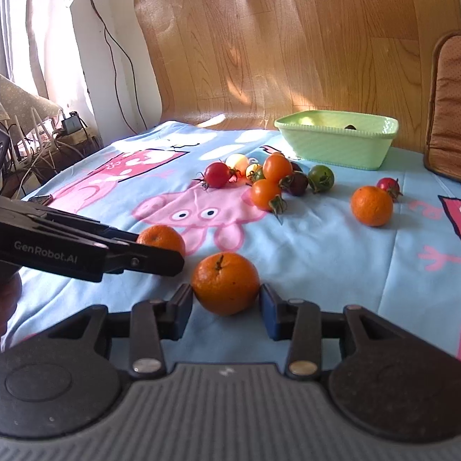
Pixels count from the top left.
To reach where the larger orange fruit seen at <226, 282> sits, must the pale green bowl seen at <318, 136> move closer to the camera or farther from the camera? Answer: Closer.
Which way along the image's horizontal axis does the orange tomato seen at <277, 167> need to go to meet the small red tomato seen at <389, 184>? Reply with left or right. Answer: Right.
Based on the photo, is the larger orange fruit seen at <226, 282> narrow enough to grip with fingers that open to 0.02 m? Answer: No.
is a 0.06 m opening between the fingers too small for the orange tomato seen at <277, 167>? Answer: No.
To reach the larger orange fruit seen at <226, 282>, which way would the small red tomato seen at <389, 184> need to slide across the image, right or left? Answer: Left.
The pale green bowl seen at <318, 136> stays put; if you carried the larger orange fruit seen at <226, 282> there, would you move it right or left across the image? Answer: Right.
